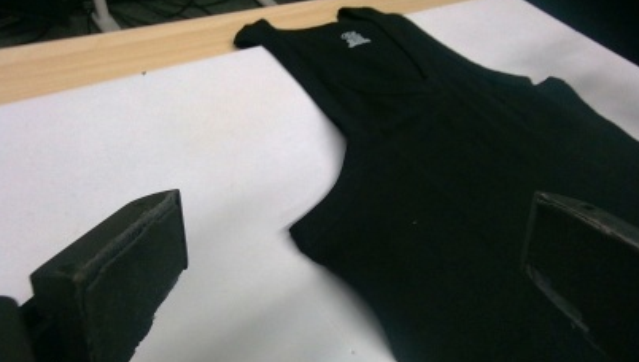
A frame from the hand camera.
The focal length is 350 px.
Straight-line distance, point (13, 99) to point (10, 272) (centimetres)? roughly 15.9 centimetres
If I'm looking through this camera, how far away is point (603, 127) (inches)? Roughly 14.1 inches from the viewpoint.
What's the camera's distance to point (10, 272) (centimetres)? Depth: 16.9 centimetres.
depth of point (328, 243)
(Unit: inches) That's 8.2 inches.
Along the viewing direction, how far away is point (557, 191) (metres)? Around 0.280 metres.
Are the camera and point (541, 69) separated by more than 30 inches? No
